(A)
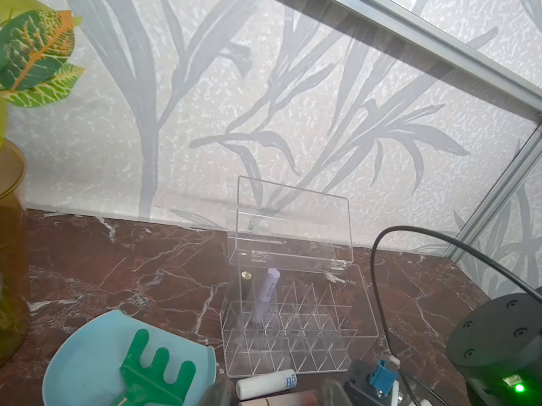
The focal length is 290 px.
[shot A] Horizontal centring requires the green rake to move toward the right.
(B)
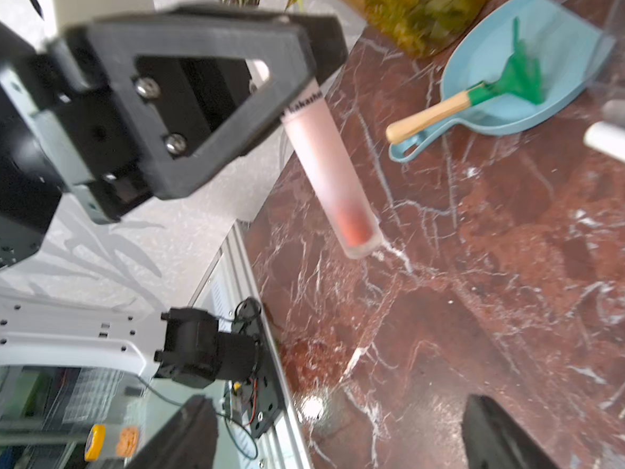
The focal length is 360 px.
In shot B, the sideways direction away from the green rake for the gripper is left.
